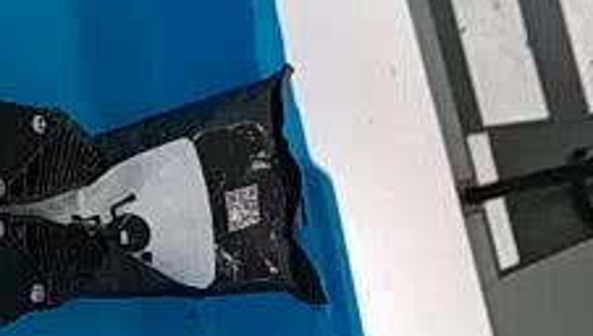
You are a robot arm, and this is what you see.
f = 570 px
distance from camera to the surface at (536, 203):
192 cm
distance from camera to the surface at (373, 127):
36 cm
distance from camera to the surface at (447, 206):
39 cm
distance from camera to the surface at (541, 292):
182 cm
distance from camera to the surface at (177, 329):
25 cm
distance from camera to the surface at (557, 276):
190 cm
